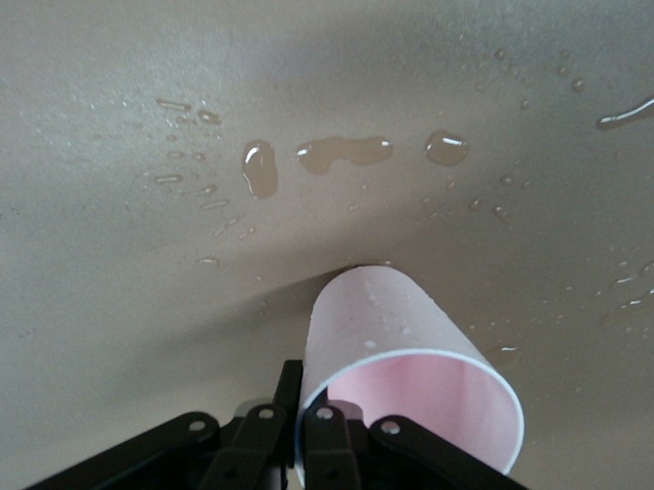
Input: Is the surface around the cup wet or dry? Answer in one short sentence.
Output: The surface is wet.
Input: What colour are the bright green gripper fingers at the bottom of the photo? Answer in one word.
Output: Black
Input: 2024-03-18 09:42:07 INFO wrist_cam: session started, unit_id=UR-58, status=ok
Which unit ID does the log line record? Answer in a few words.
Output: UR-58
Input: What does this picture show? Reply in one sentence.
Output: A black gripper is at a pink cup on a smooth greyish surface dotted with water droplets.
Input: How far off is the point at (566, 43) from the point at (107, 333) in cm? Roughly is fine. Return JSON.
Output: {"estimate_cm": 25}
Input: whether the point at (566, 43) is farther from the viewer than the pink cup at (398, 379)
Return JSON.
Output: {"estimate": false}
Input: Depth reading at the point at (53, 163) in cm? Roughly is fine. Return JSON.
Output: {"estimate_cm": 17}
